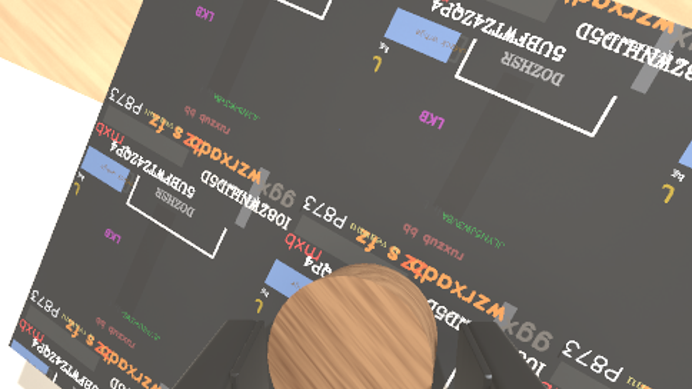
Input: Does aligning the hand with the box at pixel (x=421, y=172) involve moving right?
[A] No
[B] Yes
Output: [B]
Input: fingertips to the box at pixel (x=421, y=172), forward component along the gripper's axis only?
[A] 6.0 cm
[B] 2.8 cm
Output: [B]
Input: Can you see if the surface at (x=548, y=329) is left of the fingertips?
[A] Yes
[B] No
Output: [B]
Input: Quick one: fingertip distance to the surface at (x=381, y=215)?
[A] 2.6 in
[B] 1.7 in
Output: [B]
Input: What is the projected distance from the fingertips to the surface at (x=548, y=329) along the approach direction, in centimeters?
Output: 0.8 cm.
